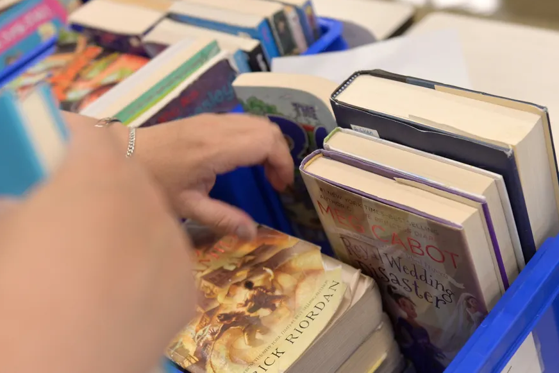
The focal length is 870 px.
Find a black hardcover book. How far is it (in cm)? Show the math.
Location: (440, 147)
Opposite edges: (340, 85), (528, 215)
Size in the image = sqrt((528 - 340)**2 + (215 - 85)**2) = 229 px
True size ~ 16.9 cm
Distance from the camera = focal length * true size / size in the image = 870 * 16.9 / 229 = 64.2 cm
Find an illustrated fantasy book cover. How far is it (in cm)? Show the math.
Location: (406, 266)
Opposite edges: (310, 155), (467, 339)
Size in the image = sqrt((467 - 310)**2 + (339 - 155)**2) = 242 px
True size ~ 18.7 cm
Distance from the camera = focal length * true size / size in the image = 870 * 18.7 / 242 = 67.2 cm
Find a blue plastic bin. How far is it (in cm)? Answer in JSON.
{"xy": [547, 297], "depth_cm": 63.7}
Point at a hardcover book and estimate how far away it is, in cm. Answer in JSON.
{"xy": [465, 138], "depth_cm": 61.9}
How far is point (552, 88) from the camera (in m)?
0.97
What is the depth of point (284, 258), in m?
0.72
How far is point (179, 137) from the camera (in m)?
0.76
